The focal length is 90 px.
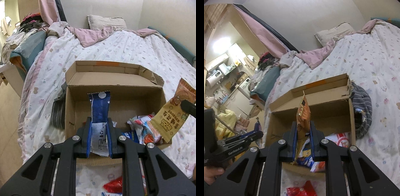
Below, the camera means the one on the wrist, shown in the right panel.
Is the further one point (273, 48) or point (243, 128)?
point (243, 128)

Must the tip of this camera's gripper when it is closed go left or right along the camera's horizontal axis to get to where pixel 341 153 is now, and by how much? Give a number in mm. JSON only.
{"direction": "right", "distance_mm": 29}

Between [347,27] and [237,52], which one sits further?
[237,52]

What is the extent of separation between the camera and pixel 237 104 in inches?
84.22

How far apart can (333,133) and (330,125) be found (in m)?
0.03

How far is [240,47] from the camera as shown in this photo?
2.33 m

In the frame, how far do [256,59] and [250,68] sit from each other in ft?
1.29

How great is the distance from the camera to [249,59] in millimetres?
2583

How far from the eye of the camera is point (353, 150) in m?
0.06

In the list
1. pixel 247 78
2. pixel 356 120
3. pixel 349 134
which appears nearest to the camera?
pixel 349 134

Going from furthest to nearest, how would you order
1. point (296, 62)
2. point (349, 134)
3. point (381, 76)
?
point (296, 62) → point (381, 76) → point (349, 134)

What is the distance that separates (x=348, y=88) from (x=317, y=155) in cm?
22.4

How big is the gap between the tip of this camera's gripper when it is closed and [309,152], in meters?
0.18

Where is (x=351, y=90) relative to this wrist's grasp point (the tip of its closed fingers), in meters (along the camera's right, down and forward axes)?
(0.115, -0.057, 0.069)

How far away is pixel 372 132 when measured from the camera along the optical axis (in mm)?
205

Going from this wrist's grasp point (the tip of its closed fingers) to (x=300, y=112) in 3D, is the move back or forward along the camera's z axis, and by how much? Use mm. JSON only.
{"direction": "back", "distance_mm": 29}

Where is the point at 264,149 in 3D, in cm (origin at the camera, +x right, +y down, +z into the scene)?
(-3.3, 4.5, 6.8)

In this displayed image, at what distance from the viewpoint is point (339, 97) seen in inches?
8.71

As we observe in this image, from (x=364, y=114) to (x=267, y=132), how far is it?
0.32m

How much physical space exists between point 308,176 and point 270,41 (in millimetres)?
1256

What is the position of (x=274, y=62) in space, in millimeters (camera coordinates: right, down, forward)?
(-301, -392, 935)

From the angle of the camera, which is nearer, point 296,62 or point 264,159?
point 264,159

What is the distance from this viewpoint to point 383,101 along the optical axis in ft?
0.75

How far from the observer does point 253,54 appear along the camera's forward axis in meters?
2.71

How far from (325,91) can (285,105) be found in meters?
0.17

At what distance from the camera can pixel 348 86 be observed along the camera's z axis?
23.8 cm

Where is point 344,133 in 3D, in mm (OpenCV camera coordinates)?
(112, 92, 214)
